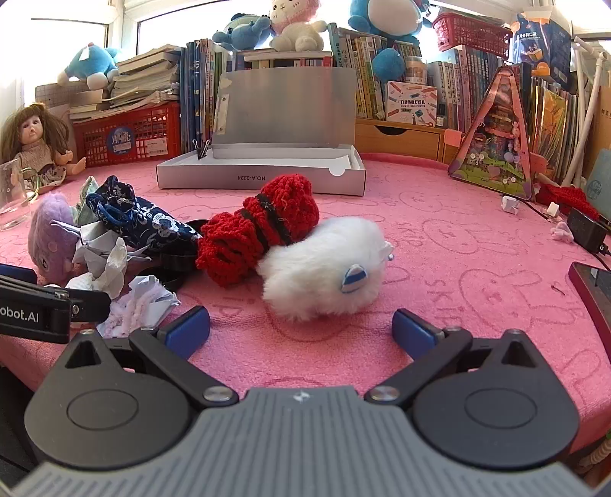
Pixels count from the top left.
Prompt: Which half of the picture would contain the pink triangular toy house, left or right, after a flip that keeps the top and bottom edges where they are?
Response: Left.

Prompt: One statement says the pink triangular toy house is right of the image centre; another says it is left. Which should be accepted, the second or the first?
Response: The first.

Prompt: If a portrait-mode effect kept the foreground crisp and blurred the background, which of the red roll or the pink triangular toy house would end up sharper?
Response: The red roll.

